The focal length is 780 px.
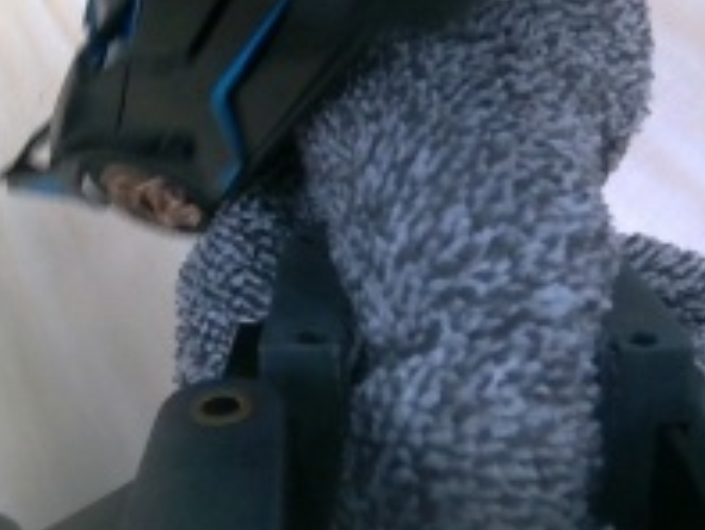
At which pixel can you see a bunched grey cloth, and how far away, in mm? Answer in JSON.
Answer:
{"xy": [474, 273], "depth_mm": 74}

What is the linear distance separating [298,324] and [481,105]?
0.094 feet

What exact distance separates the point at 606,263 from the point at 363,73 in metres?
0.03

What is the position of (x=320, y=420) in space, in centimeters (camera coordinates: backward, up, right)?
(-7.6, -1.5, -0.3)

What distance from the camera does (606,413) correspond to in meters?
0.07

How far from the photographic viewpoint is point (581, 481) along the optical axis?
7.2 centimetres

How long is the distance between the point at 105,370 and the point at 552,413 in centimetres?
14.4

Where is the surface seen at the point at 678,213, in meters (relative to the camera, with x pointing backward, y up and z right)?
(-0.169, 0.011, 0.072)

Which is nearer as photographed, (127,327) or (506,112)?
(506,112)

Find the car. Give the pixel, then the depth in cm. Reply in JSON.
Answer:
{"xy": [205, 76], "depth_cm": 10.1}

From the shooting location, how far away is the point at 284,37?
88 millimetres

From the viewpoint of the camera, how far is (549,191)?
7.4 centimetres

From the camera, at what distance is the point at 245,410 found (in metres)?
0.07

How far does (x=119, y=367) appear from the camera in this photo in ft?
0.62

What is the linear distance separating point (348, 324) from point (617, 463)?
0.03 m

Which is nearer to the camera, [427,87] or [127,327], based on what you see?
[427,87]

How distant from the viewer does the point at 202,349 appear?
0.10m

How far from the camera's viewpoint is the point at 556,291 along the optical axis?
0.07m
